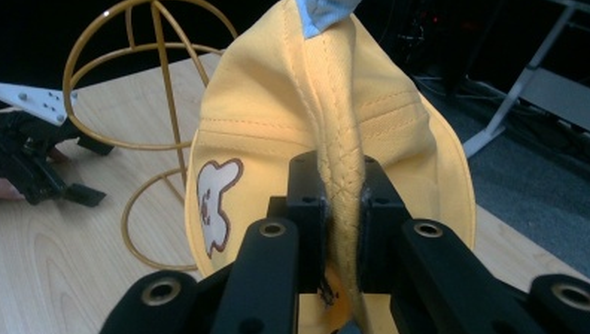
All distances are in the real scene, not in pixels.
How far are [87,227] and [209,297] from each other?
399 mm

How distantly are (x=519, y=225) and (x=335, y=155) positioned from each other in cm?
140.5

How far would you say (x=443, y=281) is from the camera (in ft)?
0.19

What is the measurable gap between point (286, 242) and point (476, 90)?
2.15 metres

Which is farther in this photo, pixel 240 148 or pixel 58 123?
pixel 58 123

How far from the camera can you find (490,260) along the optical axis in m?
0.40

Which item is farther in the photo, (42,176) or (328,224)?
(42,176)

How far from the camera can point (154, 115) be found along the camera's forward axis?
0.54 meters

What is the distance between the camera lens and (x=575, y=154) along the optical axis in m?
1.53

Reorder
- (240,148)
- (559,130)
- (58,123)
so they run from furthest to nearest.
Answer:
1. (559,130)
2. (58,123)
3. (240,148)

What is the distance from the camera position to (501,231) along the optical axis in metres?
0.43

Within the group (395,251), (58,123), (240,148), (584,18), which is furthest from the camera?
(584,18)

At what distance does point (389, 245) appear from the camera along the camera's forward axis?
7.9 centimetres

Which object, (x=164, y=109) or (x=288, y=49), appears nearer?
(x=288, y=49)

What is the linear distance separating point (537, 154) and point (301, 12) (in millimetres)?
1828

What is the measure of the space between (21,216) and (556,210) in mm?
1634

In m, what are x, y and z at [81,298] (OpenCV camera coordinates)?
(-0.216, 0.133, 0.328)

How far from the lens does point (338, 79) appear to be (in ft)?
0.30

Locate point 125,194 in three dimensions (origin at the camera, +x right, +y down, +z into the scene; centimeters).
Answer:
(-22.1, 3.6, 42.4)

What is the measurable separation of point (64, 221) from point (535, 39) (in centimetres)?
187.7

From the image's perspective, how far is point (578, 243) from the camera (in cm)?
116.4

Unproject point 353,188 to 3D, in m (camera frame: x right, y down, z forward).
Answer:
(0.016, 0.006, 0.087)

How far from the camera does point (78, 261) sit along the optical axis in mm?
355
